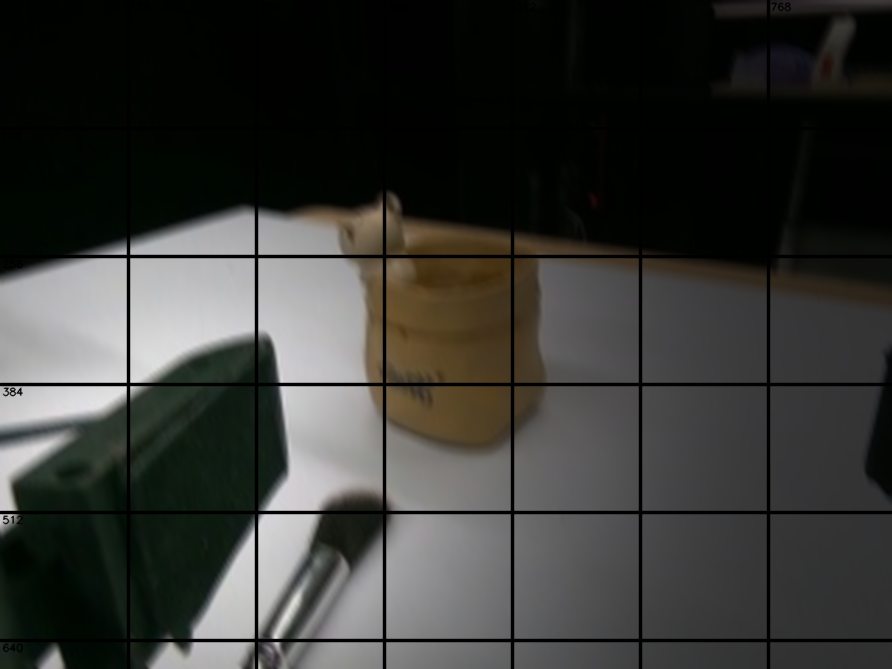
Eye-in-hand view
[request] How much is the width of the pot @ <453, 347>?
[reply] Around 75 millimetres, I'd say.
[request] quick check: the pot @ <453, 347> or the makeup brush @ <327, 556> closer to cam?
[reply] The makeup brush is the nearer one.
